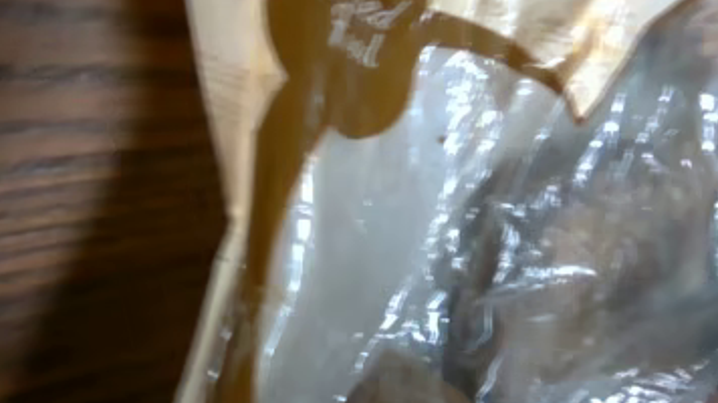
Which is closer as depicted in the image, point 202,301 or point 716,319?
point 202,301

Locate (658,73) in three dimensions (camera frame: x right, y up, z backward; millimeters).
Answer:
(55, 24, -122)

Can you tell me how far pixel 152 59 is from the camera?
2.90 inches

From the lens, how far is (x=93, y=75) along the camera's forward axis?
70 millimetres

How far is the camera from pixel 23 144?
68mm

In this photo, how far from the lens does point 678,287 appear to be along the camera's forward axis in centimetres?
12.9

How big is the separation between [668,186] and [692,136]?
12 millimetres

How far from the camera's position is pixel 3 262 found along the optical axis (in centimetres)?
7.0

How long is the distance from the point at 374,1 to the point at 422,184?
0.026 m

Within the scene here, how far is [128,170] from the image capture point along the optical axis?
76mm

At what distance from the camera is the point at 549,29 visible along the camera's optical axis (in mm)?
104

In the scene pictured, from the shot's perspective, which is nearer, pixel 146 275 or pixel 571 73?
pixel 146 275

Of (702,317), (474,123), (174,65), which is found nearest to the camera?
(174,65)

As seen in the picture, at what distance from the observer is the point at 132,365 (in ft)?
0.273

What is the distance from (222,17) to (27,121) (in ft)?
0.077

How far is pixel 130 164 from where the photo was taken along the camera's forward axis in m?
0.076

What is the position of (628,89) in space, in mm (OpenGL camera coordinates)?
(48, 20, -117)

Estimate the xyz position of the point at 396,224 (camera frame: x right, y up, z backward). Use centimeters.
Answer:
(0.5, -0.3, -9.3)

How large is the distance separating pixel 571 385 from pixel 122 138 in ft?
0.281

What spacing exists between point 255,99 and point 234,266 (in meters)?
0.022

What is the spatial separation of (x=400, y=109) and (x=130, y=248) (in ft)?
0.128

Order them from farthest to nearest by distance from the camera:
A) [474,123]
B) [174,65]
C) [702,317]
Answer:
[702,317], [474,123], [174,65]

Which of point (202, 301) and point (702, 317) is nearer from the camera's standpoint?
point (202, 301)
